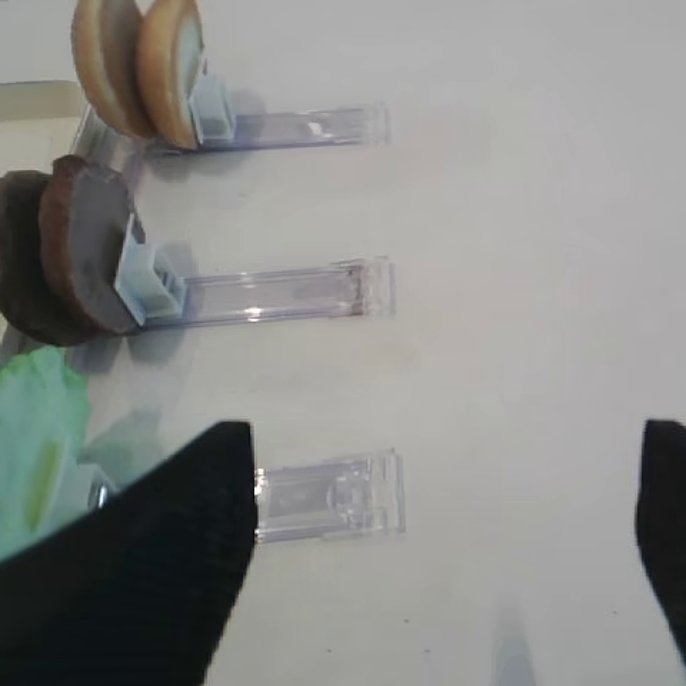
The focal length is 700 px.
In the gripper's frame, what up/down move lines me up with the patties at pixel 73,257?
Down: 22 millimeters
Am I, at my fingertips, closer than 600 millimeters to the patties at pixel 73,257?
Yes
